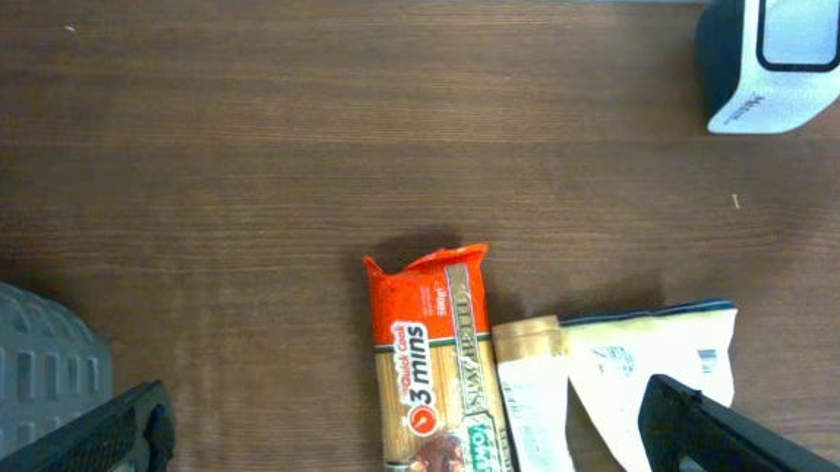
the orange pasta packet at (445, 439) offset from gripper (L/R) (metres)	right: 0.024
the gray slotted basket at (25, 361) horizontal side vs hand	left
gripper line to the orange pasta packet, vertical (wrist cam) (metres)	down: 0.185
the orange pasta packet along-axis offset from the gripper tips (metres)	0.151
the gray slotted basket distance along gripper axis (metres)	0.113
